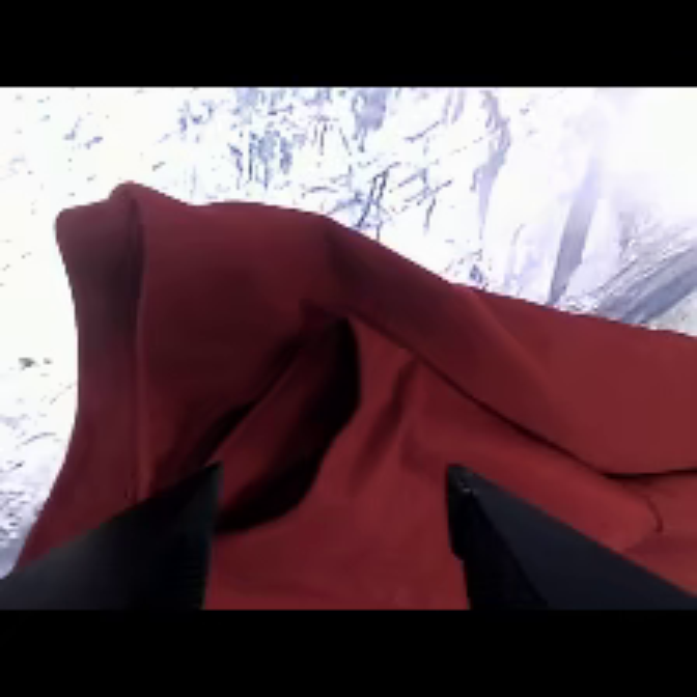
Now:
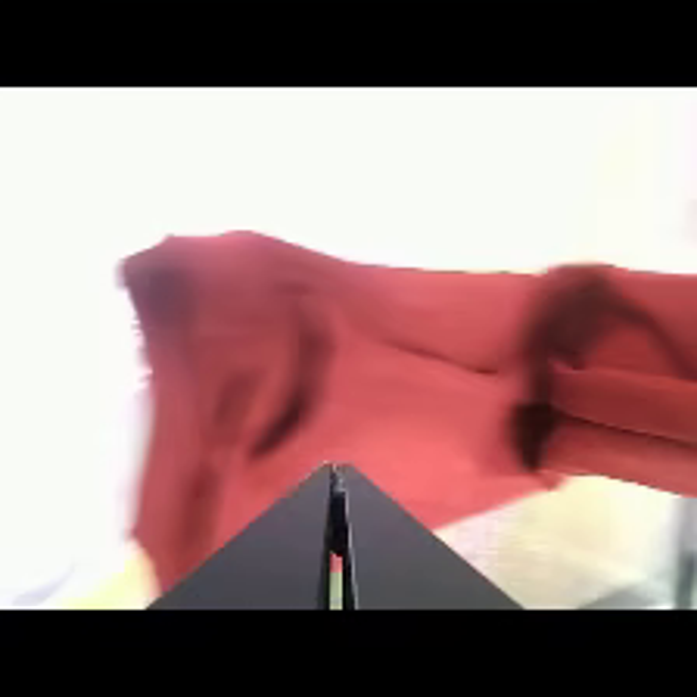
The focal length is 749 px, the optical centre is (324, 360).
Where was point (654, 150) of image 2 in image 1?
out of view
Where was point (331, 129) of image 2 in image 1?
out of view
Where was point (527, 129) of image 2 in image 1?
out of view
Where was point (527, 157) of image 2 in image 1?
out of view
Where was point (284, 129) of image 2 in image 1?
out of view
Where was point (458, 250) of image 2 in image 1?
out of view
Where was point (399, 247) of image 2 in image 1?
out of view
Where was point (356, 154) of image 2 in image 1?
out of view
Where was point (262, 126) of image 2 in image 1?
out of view
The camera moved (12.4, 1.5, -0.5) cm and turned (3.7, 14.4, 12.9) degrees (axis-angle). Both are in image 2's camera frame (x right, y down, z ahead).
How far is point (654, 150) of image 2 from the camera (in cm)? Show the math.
In image 1: out of view, so can't triangulate
Depth by eye: about 62.0 cm
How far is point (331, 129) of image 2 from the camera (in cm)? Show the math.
In image 1: out of view, so can't triangulate
Depth by eye: about 41.8 cm
